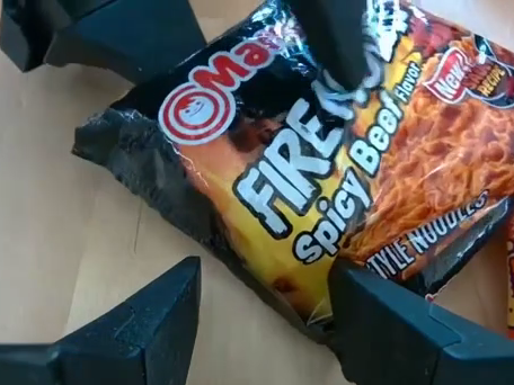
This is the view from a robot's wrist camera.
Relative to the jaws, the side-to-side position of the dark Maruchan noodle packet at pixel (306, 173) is 1.1 cm to the right.
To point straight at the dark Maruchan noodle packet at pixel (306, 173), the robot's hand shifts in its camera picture up.
